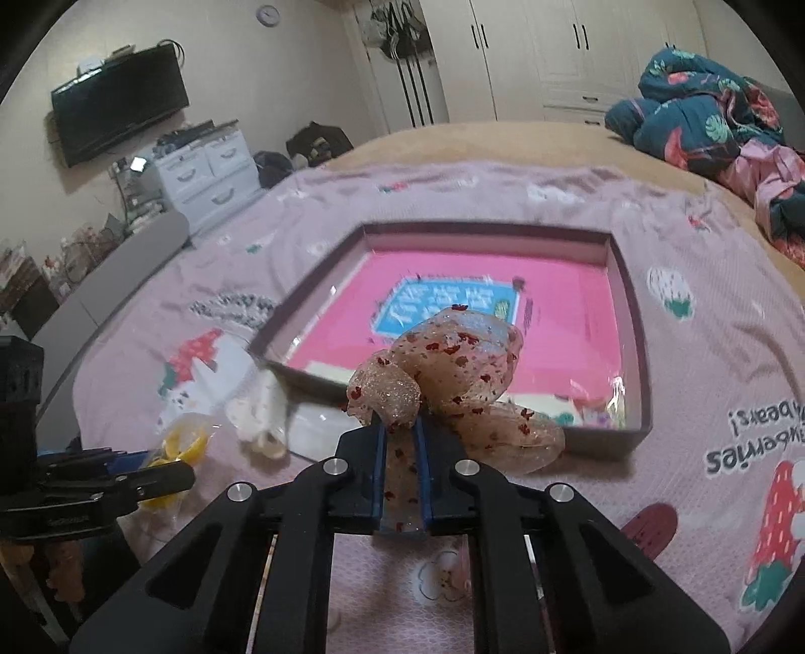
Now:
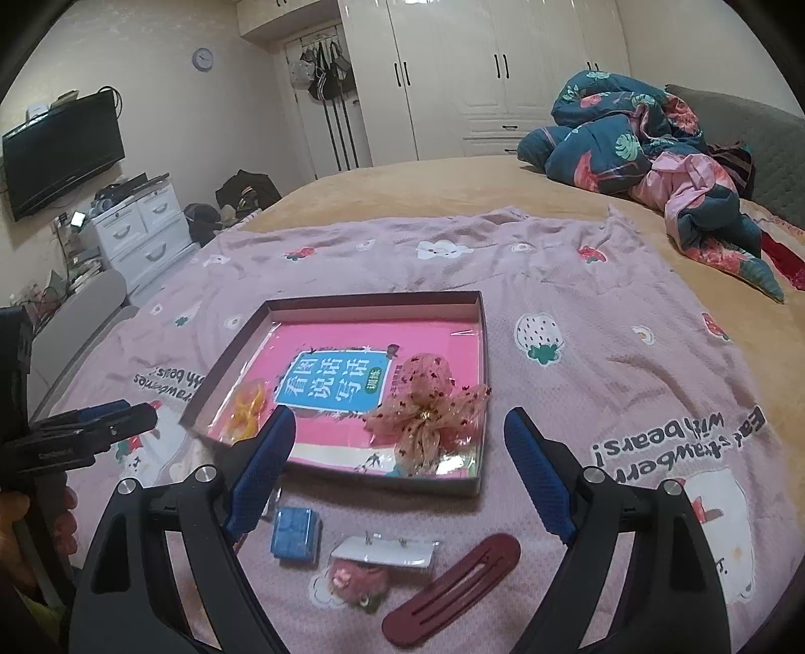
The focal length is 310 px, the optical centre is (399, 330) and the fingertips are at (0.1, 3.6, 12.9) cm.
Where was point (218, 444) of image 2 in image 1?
[297, 376]
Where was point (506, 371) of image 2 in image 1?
[645, 318]
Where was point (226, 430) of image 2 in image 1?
[309, 360]
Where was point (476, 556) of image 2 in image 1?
[631, 531]
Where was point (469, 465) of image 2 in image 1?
[619, 417]
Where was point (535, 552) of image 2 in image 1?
[685, 526]
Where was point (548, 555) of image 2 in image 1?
[696, 530]
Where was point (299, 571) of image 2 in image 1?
[399, 553]
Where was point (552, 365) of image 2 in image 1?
[687, 321]
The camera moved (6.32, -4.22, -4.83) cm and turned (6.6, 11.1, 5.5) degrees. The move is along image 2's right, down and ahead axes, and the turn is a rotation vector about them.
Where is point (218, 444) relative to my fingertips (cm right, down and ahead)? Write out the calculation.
In image 1: (297, 376)
Lens distortion: too large to triangulate
Estimated depth ≈ 24.1 cm
Right of the camera ≈ -17.2 cm
Down from the camera ≈ 10.8 cm
Offset = (right, down, depth) - fingertips = (-17.2, 10.8, 24.1) - (0.1, 3.6, 12.9) = (-17.3, 7.2, 11.2) cm
Would closing now pinch that exact spot? no
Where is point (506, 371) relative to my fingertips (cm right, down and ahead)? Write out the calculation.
In image 1: (645, 318)
Lens distortion: too large to triangulate
Estimated depth ≈ 29.1 cm
Right of the camera ≈ 10.5 cm
Down from the camera ≈ 4.0 cm
Offset = (right, down, depth) - fingertips = (10.5, 4.0, 29.1) - (0.1, 3.6, 12.9) = (10.4, 0.4, 16.2) cm
Would closing now pinch that exact spot? no
